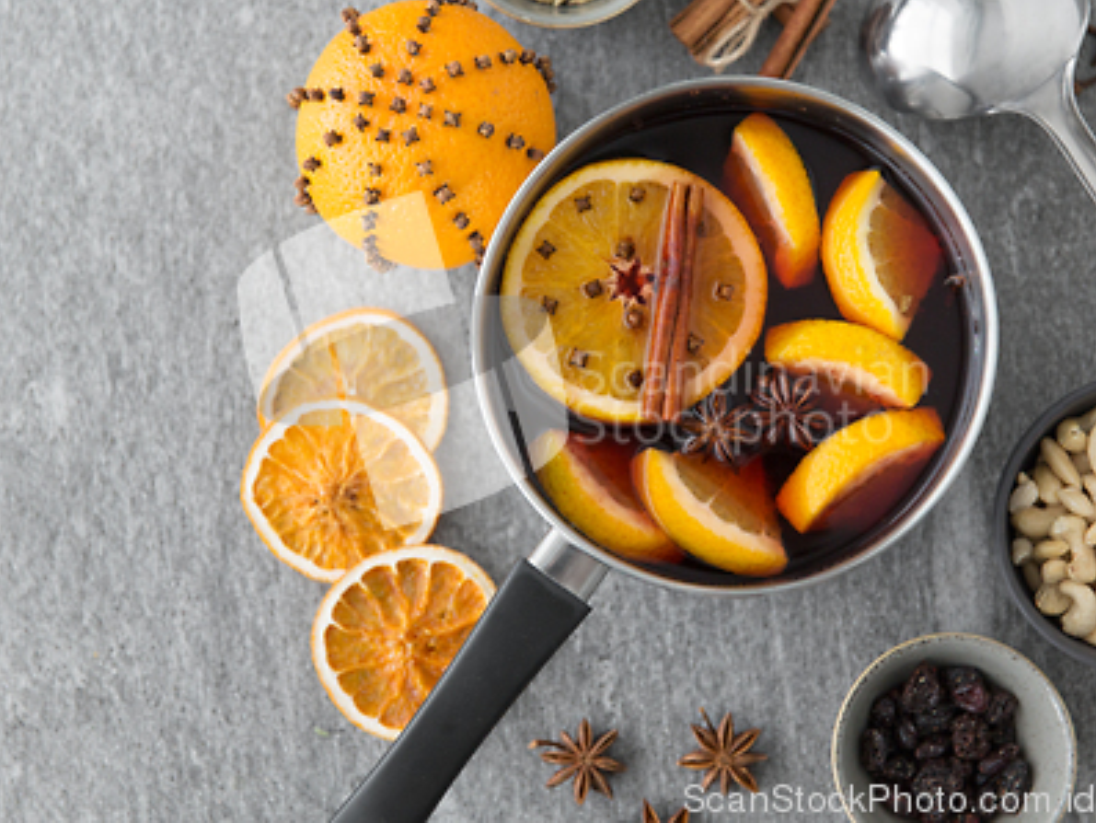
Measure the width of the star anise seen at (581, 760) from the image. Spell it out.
Twenty-six millimetres
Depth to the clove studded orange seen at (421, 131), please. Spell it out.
Three hundred forty-nine millimetres
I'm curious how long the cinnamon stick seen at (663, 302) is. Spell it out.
Seventy-one millimetres
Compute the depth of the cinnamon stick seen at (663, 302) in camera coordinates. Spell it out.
Three hundred forty-six millimetres
